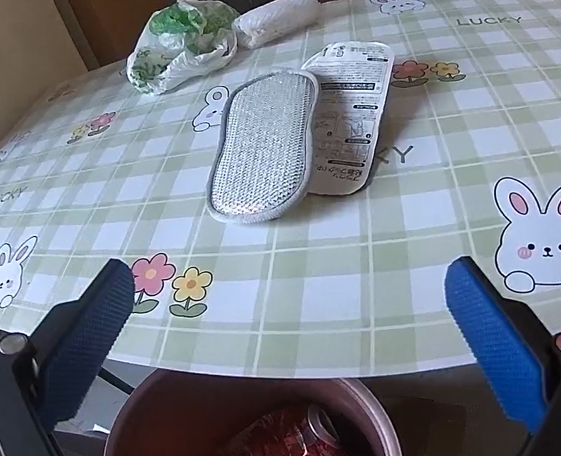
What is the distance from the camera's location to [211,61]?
48.1cm

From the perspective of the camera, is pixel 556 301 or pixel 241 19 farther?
pixel 241 19

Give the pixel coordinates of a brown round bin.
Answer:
[372,432]

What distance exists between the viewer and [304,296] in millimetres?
242

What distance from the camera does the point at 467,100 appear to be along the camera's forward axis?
1.029ft

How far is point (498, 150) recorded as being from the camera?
0.874ft

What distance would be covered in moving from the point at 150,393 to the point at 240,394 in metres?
0.110

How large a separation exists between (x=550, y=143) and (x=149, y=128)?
424 mm

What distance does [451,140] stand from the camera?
0.288 meters

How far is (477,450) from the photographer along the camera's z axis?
500 millimetres

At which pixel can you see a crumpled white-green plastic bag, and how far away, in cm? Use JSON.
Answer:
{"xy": [179, 43], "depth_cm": 47.6}

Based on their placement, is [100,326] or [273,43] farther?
[273,43]

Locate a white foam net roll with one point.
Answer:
(277, 18)

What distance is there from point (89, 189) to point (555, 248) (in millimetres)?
430

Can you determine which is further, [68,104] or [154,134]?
[68,104]

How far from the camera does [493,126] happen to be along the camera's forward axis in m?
0.283

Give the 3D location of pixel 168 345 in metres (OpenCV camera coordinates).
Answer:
(-0.073, 0.080, 0.244)

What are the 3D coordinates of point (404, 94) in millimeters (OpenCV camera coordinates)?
(120, -125, 345)

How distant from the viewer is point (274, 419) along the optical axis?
432 millimetres

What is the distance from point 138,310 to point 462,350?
21.4cm
